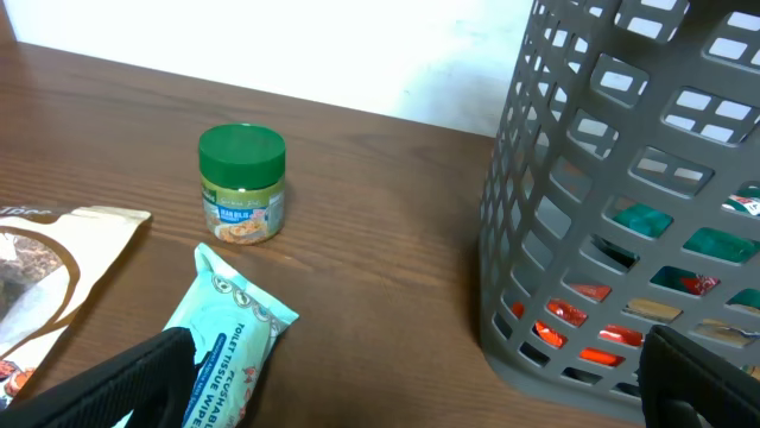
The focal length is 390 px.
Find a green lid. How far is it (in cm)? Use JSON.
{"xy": [244, 184], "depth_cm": 29.3}
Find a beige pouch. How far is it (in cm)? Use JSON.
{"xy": [49, 274], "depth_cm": 25.2}
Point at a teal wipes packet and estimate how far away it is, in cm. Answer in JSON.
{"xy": [232, 345], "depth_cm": 21.3}
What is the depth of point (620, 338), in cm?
22.1
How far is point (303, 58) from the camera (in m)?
0.56
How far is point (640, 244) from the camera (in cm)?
17.8
